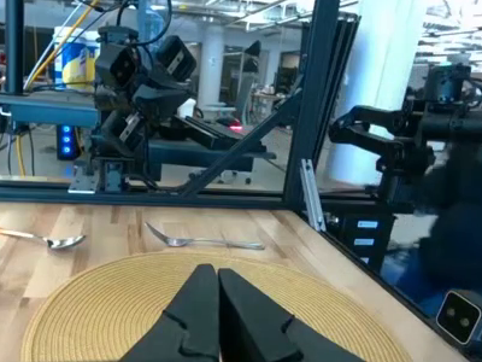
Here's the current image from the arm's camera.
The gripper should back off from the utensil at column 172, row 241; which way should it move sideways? right
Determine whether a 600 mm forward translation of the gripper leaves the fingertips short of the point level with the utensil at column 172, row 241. no
